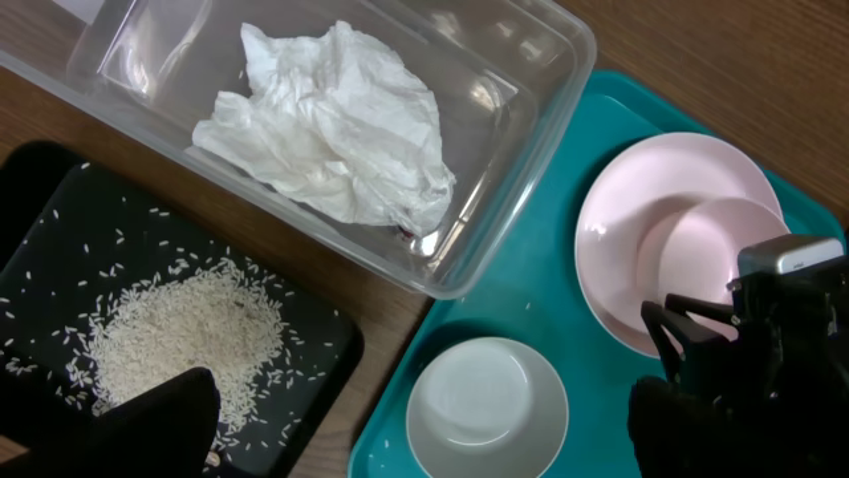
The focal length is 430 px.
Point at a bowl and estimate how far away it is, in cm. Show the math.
Position in the image: (487, 406)
Opposite edges: (407, 407), (567, 407)
Size in pixels = 567 − 407 = 160 px
Actual size ≈ 12.2 cm
Depth = focal length × actual size ÷ size in pixels = 430 × 12.2 ÷ 160 = 32.8 cm
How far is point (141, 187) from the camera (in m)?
0.328
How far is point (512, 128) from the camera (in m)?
0.351
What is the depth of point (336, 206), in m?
0.288
